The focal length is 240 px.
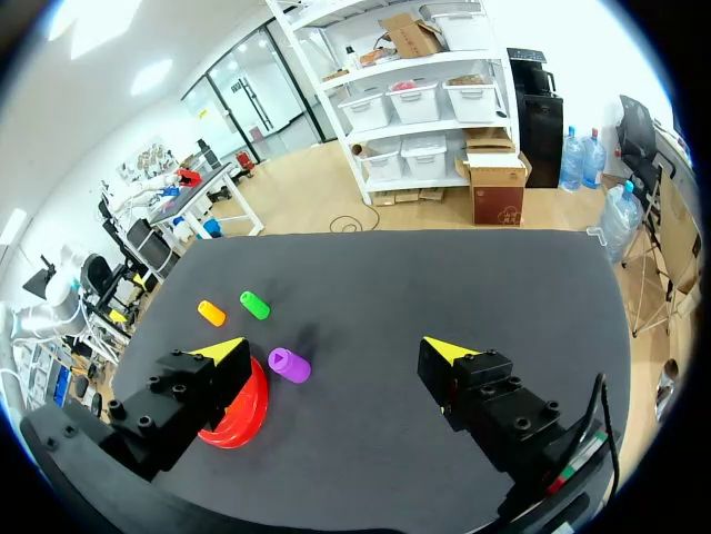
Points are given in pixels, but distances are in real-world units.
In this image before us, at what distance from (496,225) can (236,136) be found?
4.88m

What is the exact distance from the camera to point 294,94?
352.1cm

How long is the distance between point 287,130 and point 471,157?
3.75 metres

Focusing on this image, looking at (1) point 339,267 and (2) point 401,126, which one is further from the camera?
(2) point 401,126

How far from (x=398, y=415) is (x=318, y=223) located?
1793 mm

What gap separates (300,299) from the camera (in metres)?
0.39

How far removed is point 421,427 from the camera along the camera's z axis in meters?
0.20

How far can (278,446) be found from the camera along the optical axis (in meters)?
0.23

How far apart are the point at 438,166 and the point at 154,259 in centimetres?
254.9

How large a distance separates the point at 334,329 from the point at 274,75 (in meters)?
4.79

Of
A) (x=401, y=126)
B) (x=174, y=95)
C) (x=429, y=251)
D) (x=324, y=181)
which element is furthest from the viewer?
(x=174, y=95)

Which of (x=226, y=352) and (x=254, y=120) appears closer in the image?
(x=226, y=352)

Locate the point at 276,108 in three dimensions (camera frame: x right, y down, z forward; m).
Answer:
(-1.263, -2.885, 3.683)

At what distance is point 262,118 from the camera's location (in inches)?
149.30

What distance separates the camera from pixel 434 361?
0.09 meters

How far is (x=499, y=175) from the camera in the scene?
101.7cm

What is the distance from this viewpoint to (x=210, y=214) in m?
3.09

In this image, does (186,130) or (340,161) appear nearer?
(340,161)

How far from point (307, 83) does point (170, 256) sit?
3.52 m

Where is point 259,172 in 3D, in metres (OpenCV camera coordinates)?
(-1.439, -1.508, 3.714)

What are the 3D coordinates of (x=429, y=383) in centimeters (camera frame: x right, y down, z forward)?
(4.0, 5.7, 9.3)

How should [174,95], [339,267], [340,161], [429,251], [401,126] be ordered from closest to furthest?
[429,251], [339,267], [401,126], [340,161], [174,95]

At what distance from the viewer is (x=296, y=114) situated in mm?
3765
